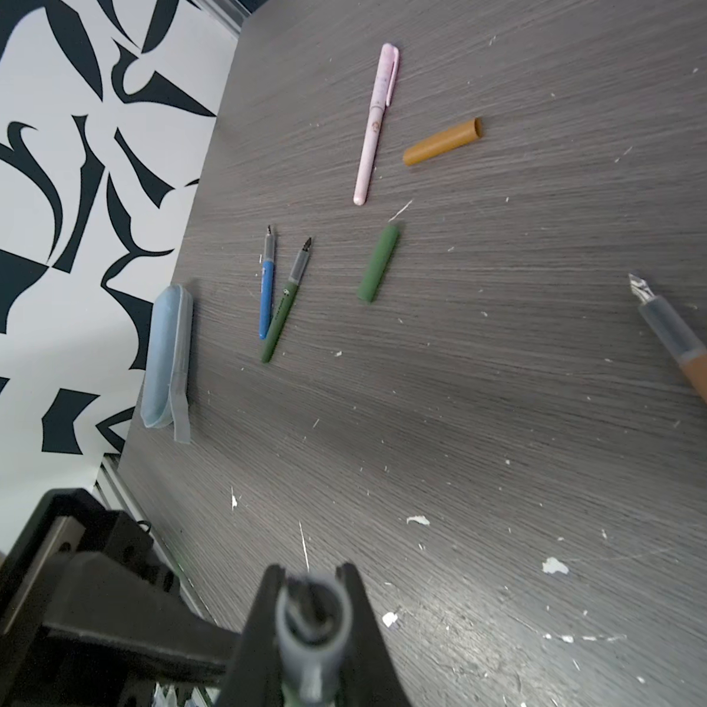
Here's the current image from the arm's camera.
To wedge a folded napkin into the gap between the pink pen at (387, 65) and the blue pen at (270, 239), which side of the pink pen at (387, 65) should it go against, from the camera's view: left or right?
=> left
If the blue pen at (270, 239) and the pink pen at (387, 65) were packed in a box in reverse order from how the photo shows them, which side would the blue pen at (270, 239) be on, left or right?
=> right
